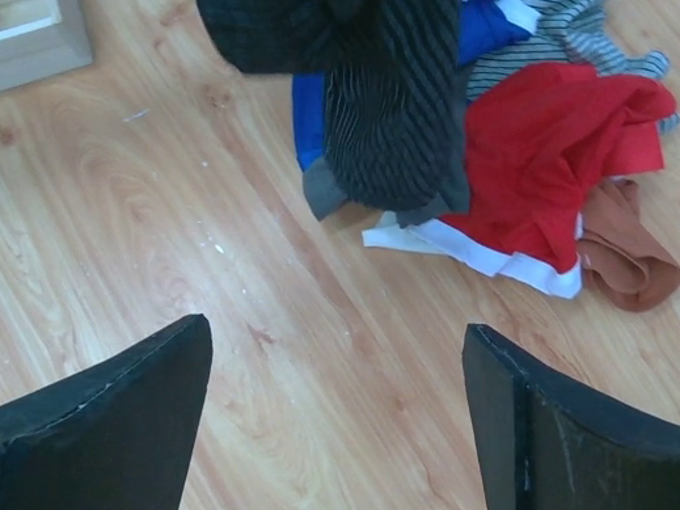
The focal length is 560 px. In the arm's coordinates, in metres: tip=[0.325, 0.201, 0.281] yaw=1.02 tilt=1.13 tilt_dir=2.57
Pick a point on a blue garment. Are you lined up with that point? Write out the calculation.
Blue garment: at (495, 17)
Where the gripper would land, going straight down: (335, 380)
Offset right in the image ≈ 0.109 m
Offset up in the image ≈ 0.242 m
Image right, in the arm's axes = (cos(yaw), sin(yaw)) = (cos(1.02), sin(1.02)) = (0.523, 0.852)
Image up, in the arm's axes = (-sin(yaw), cos(yaw)) = (-0.852, 0.523)
Move = offset right * image right + offset up * image up = 0.109 * (0.523, 0.852) + 0.242 * (-0.852, 0.523) = (-0.149, 0.219) m
Goal = tip + move = (0.325, 0.201) + (-0.149, 0.219) = (0.176, 0.420) m
Distance to move = sqrt((-0.149)^2 + 0.219^2) = 0.265 m
Lined up (within 0.02 m)? 0.265 >= 0.02, so no
